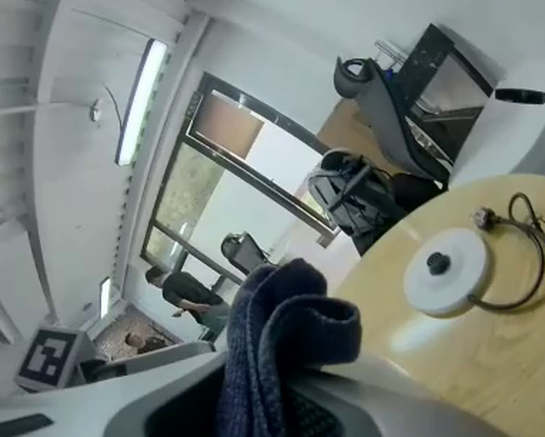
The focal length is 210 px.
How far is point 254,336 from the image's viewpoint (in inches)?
3.28

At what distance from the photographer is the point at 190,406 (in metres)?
0.057

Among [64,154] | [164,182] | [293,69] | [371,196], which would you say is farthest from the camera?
[164,182]

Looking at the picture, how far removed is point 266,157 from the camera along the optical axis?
2.771 meters

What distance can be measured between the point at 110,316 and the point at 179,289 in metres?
2.929

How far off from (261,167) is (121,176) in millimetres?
1932

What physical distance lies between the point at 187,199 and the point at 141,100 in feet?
5.815

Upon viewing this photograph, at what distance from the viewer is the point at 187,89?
2367mm

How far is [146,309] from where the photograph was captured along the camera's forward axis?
13.010 feet

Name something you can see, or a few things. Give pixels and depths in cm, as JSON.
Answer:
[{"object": "folded dark cloth", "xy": [278, 313], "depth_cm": 8.5}]

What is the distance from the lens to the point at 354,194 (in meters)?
0.854

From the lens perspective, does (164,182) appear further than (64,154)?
Yes

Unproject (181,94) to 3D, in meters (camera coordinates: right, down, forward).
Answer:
(-1.071, -1.553, 2.365)

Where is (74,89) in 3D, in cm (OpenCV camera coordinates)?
(-159.4, -115.4, 125.2)

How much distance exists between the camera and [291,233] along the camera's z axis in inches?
106.84

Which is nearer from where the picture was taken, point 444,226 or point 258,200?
point 444,226

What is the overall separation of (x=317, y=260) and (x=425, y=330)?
7.413 feet

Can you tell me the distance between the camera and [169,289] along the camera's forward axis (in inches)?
79.99
